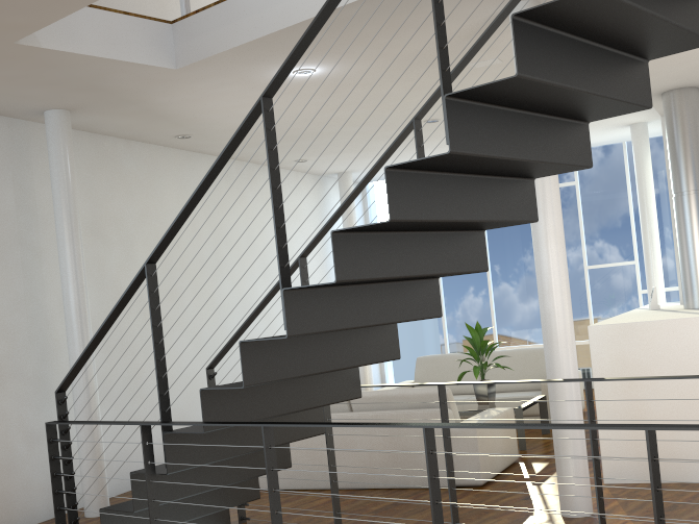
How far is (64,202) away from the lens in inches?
215

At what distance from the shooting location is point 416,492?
16.8 ft

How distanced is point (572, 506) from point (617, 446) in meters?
0.73

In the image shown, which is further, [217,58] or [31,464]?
[31,464]

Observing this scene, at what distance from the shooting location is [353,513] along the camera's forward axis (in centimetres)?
478

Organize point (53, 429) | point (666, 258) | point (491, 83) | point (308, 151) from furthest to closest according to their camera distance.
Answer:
point (666, 258)
point (308, 151)
point (53, 429)
point (491, 83)

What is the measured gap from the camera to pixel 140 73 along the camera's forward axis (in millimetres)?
4904

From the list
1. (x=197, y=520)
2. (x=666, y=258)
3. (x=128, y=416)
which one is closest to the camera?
(x=197, y=520)

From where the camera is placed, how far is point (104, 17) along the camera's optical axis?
459cm

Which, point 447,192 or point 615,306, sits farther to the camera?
point 615,306

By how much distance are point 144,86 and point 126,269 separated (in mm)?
1628

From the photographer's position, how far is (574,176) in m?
9.31

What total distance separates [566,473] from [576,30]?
2241 millimetres

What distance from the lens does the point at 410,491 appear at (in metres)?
5.18

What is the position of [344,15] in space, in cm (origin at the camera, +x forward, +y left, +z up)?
(427, 2, 113)

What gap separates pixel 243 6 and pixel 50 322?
2359 millimetres

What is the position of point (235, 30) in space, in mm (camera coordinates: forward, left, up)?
(4588, 555, 1132)

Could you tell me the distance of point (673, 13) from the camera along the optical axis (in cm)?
279

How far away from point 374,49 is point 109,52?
1341mm

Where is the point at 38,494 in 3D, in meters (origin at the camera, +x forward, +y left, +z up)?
(5.41, 1.83, -1.36)

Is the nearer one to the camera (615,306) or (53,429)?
(53,429)

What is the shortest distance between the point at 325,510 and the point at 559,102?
279cm

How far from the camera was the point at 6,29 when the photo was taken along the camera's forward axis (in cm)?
402
